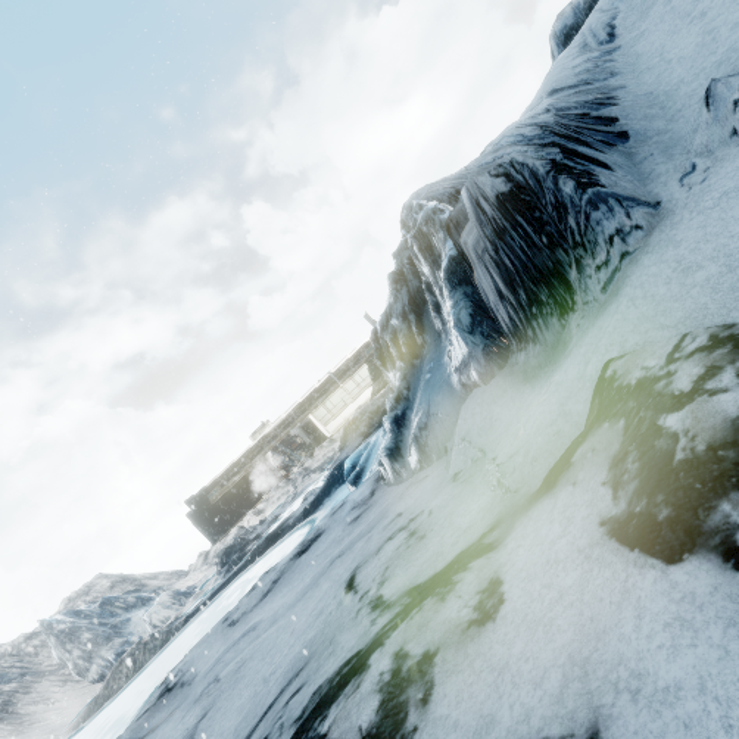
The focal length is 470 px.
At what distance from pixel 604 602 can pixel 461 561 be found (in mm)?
1852

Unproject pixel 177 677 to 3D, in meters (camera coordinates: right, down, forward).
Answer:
(-4.61, 7.48, 11.21)

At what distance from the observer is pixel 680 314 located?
3813 millimetres

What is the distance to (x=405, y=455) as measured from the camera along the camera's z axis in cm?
1020

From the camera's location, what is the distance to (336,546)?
10.1 meters

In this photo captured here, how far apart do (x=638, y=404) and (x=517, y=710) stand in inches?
91.5

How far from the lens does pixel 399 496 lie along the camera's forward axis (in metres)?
9.39

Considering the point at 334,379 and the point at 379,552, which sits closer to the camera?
the point at 379,552

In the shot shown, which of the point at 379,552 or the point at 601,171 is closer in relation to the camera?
the point at 601,171

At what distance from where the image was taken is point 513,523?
13.1 feet

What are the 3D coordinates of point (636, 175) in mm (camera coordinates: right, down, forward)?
(3222, -2302, 5611)

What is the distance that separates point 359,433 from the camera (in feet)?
87.6

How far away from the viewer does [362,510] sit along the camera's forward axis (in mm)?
10869

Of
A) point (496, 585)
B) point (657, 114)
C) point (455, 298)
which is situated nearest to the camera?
point (496, 585)

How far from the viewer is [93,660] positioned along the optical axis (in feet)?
89.4

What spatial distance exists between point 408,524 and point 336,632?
1940 millimetres

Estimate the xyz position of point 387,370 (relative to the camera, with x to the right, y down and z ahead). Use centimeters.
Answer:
(52, 7, 1221)

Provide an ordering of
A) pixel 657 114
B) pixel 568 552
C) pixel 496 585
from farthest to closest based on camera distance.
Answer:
1. pixel 657 114
2. pixel 496 585
3. pixel 568 552

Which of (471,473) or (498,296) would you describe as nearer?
(471,473)

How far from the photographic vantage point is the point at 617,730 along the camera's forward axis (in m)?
1.76

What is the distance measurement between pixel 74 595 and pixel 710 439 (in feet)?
143

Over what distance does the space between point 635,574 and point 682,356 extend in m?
1.82

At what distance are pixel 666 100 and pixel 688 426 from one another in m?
5.49
